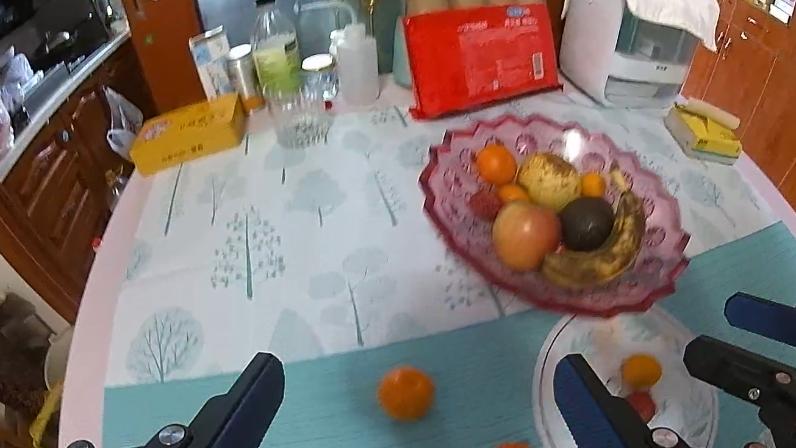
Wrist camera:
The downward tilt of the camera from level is 47 degrees.
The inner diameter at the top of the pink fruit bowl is 0.259 m.
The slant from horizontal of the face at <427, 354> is 0 degrees.
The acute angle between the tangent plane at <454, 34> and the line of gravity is 21 degrees.
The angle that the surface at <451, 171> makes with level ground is 44 degrees.
